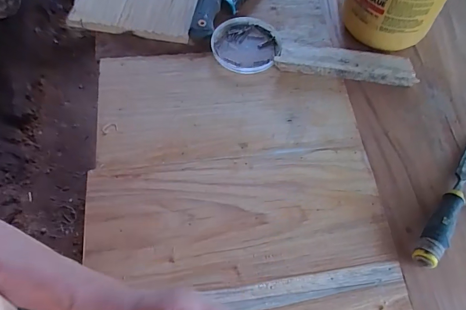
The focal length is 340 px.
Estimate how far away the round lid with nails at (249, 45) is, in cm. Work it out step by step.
Endpoints: (210, 46), (280, 46)
True size ~ 12.4 cm
Apparent size = 280 - 210 = 70 px
Depth = focal length * true size / apparent size = 340 * 12.4 / 70 = 60.2 cm
